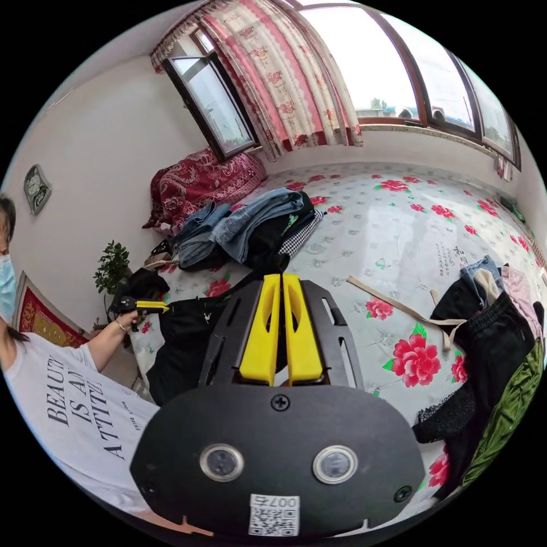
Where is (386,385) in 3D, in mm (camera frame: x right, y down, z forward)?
(291, 277, 298)

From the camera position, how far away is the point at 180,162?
3.912 ft

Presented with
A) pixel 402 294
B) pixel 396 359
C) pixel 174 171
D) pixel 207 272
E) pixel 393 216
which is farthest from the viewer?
pixel 174 171

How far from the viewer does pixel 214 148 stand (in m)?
1.239

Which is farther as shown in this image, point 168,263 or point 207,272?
point 168,263

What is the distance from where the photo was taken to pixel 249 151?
1539mm

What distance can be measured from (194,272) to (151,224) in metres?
1.058

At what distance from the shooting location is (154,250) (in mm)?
1372

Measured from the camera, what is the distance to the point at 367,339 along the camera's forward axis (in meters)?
0.395

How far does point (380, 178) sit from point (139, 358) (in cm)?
205.3

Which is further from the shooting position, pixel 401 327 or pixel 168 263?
pixel 168 263

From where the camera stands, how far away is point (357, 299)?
0.485m

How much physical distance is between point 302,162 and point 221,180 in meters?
0.880

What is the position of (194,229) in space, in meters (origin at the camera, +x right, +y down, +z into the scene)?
(-0.444, -0.270, 0.798)

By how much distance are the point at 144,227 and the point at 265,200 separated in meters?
1.588

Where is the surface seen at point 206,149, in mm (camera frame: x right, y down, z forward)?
(-740, -1412, 1315)

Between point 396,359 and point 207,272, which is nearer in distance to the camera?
point 396,359

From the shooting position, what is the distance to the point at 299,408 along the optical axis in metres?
0.043

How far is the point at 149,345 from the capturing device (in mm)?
689

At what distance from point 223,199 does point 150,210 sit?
0.864 m

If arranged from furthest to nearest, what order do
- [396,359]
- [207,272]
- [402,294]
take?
1. [207,272]
2. [402,294]
3. [396,359]

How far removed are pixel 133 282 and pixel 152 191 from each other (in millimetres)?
1137

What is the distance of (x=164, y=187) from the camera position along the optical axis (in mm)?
1131
